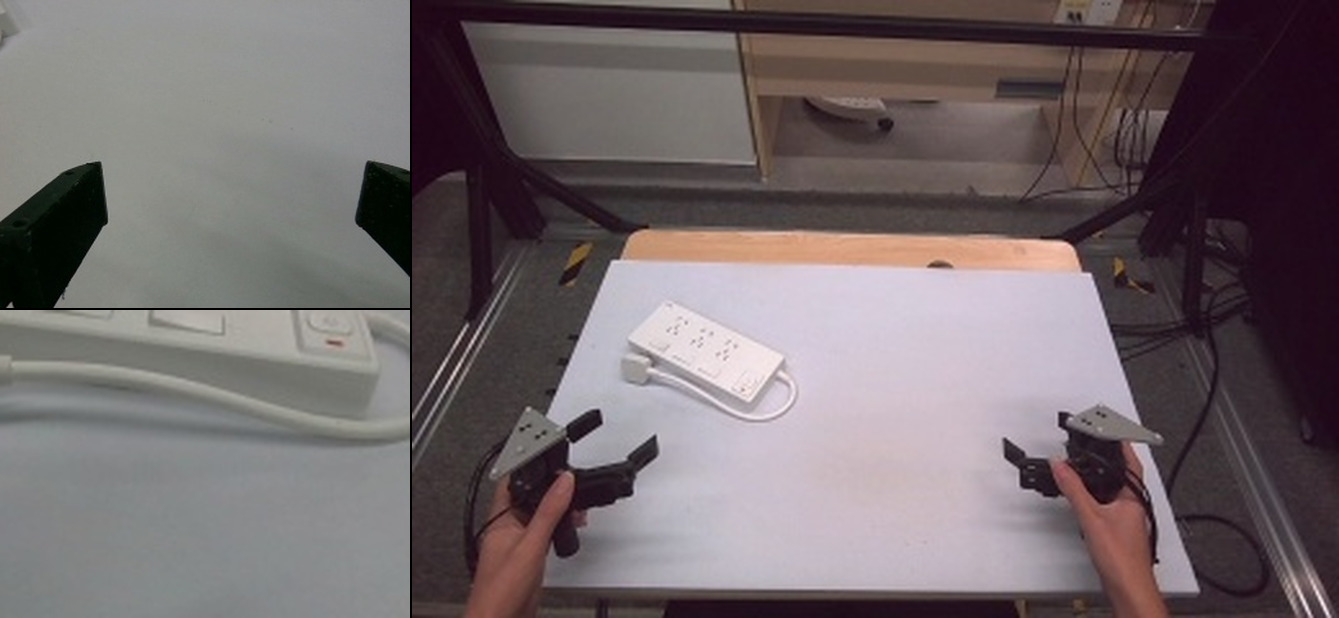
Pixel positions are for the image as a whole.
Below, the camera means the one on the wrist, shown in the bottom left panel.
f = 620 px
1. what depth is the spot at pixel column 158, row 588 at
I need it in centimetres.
18.5
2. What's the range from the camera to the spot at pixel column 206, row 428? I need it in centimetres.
23.5
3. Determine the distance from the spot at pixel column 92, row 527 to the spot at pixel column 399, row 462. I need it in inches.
4.7
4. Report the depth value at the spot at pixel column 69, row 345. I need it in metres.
0.228
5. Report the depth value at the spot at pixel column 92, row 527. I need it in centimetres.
19.6
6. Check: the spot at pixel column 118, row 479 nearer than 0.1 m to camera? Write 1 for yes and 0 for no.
0
